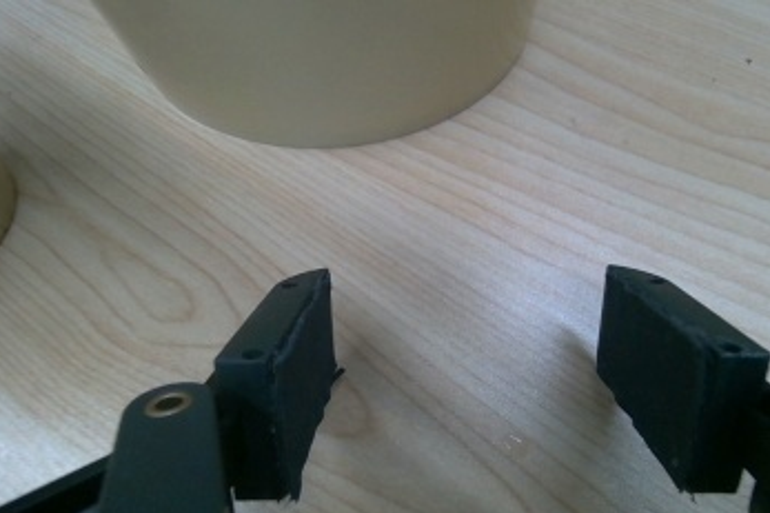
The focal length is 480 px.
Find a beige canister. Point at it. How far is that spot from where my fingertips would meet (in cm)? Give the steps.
Where the fingertips would meet: pixel (465, 303), depth ≈ 11.2 cm
Beige canister: pixel (316, 58), depth ≈ 11.0 cm
Forward = object depth − fingertip depth = 11.0 − 11.2 = -0.2 cm
Right of the fingertips ≈ -3.4 cm
Down from the fingertips ≈ -5.6 cm
Total distance = √(forward² + right² + down²) = √((-0.2)² + (-3.4)² + (-5.6)²) = 6.6 cm
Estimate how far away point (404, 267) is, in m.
0.120
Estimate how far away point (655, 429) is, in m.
0.074
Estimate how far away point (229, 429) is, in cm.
6.3
